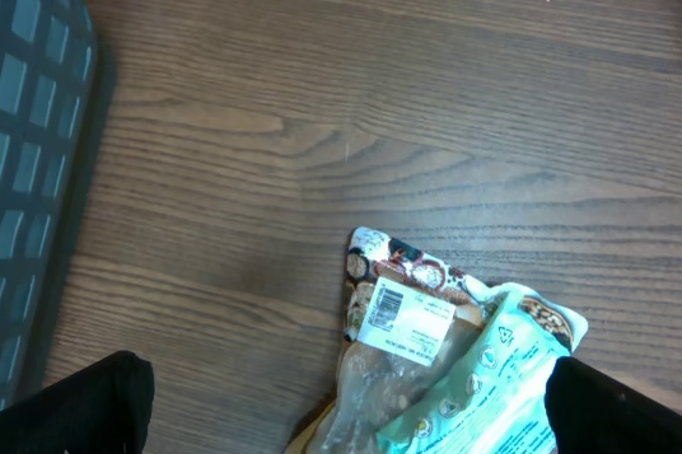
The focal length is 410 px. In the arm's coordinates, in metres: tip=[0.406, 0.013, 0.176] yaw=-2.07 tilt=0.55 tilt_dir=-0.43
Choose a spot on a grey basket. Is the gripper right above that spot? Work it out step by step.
Grey basket: pixel (15, 45)
Where the gripper would land: (353, 310)
Gap right in the image ≈ -0.155 m
Gap up in the image ≈ 0.126 m
Image right, in the arm's axes = (cos(yaw), sin(yaw)) = (cos(-2.07), sin(-2.07)) = (-0.479, -0.878)
Image up, in the arm's axes = (-sin(yaw), cos(yaw)) = (0.878, -0.479)
Move = gap right × image right + gap up × image up = -0.155 × (-0.479, -0.878) + 0.126 × (0.878, -0.479) = (0.185, 0.076) m
Target = tip + move = (0.406, 0.013) + (0.185, 0.076) = (0.591, 0.089) m
Length of the move = √(0.185² + 0.076²) = 0.200 m
Lined up (within 0.02 m)? 0.200 ≥ 0.02, so no
